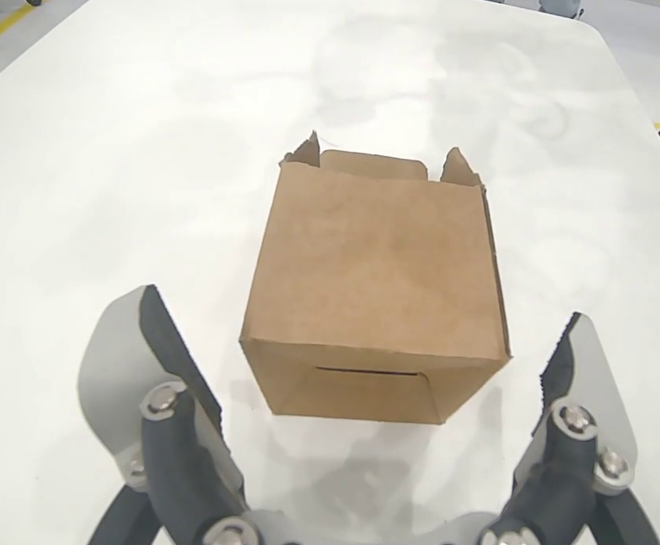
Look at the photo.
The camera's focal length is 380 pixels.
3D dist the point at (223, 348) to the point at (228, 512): 0.137m
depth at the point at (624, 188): 0.274m
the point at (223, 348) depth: 0.196m
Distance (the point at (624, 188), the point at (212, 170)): 0.314m
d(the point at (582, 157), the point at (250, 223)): 0.273m
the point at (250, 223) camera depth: 0.246m
